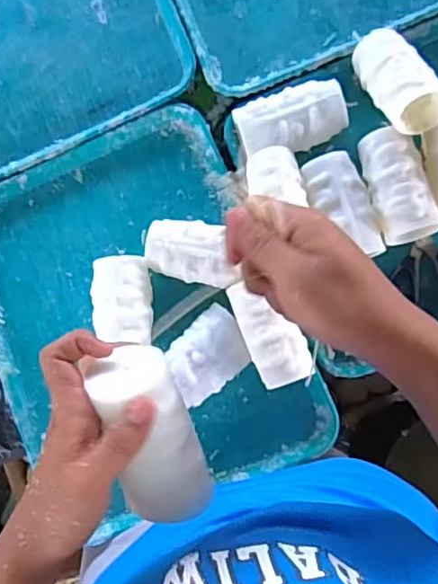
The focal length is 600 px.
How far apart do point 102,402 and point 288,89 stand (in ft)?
1.52

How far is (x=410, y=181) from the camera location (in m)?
0.65

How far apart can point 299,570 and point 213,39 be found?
1.979 ft

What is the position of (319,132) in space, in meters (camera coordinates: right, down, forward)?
(0.109, -0.178, 0.690)

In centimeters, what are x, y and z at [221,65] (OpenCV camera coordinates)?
(0.0, -27.0, 72.4)

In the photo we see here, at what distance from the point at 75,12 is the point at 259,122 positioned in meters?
0.28

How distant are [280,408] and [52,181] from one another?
38.6 cm

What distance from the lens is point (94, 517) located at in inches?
13.58

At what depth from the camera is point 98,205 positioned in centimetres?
72.3

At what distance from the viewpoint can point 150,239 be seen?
66.1 centimetres

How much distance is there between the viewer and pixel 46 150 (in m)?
0.72

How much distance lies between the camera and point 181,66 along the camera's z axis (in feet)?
2.38

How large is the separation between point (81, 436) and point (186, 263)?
0.33m

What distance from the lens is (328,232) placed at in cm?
38.2

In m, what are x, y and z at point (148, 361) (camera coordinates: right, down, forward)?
(-0.046, 0.045, 0.378)

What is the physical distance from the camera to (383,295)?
1.203 feet

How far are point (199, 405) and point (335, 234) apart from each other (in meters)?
0.35

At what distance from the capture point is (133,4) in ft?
2.42

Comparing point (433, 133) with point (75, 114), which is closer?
point (433, 133)
